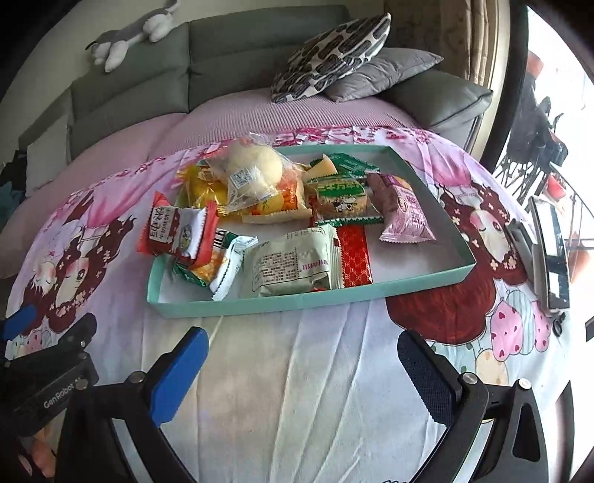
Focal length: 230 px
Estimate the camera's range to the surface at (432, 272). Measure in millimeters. 194 mm
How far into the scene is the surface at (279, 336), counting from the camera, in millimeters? 167 mm
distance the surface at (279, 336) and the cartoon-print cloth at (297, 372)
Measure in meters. 0.031 m
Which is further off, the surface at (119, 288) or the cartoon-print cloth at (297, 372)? the surface at (119, 288)
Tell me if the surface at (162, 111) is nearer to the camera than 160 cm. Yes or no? yes
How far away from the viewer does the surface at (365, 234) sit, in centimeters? 22.1 cm
